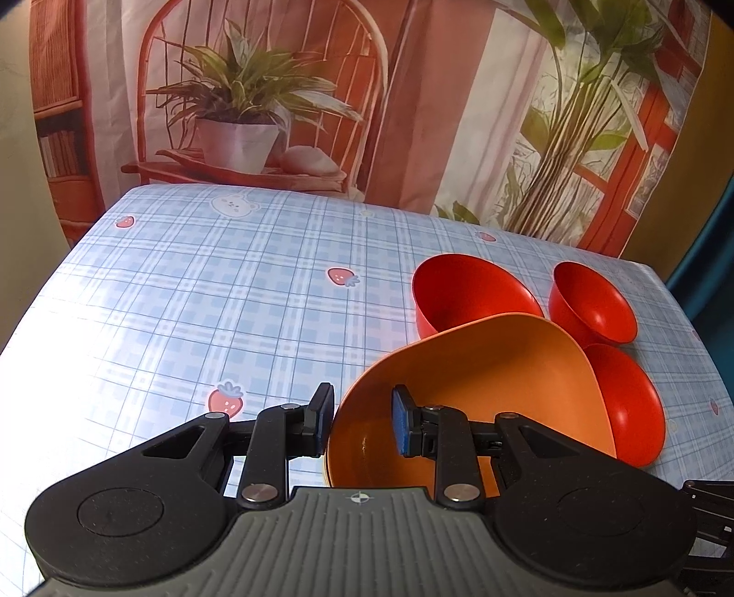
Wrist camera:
In terms of depth, which comes first from the camera: the point at <624, 395> or the point at <436, 526>?
1. the point at <436, 526> 2. the point at <624, 395>

1.

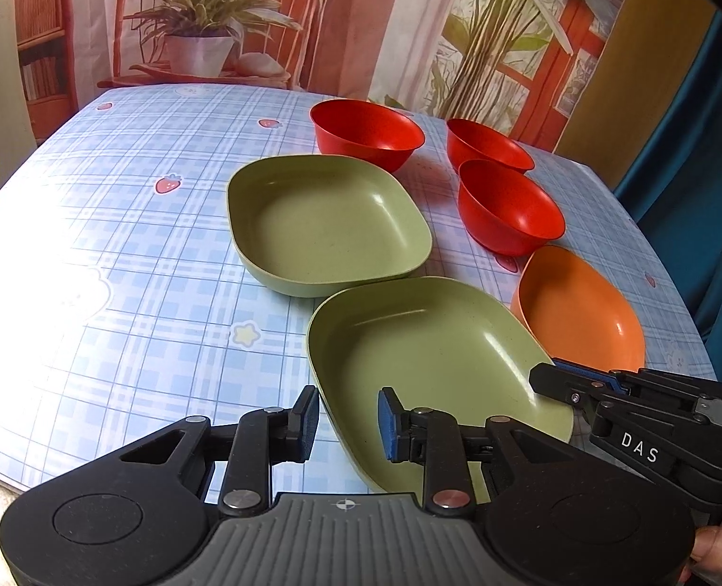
In terms of depth, which comes first from the camera: the point at <165, 314> or the point at <229, 80>?
1. the point at <229, 80> 2. the point at <165, 314>

2.

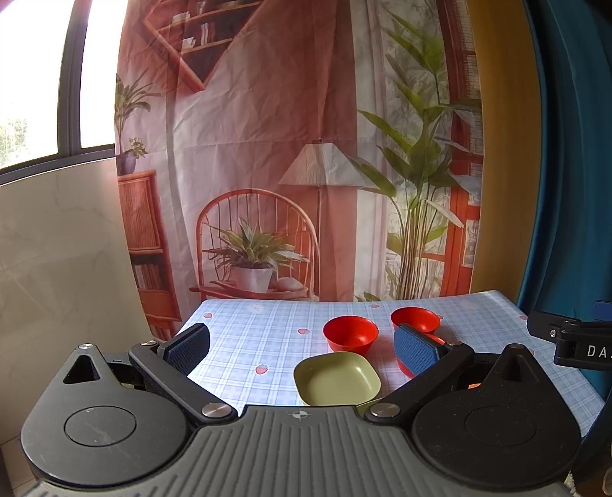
In terms of depth, which comes first from the camera: the point at <255, 97> or the point at <178, 262>?
1. the point at <178, 262> 2. the point at <255, 97>

2.

